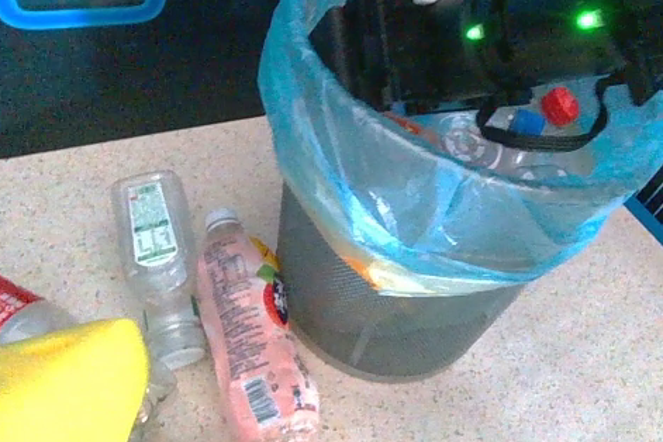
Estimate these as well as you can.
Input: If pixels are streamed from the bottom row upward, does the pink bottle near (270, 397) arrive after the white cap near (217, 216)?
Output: No.
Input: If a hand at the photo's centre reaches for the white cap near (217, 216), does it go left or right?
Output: Left.
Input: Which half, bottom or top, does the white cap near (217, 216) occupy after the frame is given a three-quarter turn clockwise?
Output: Bottom.
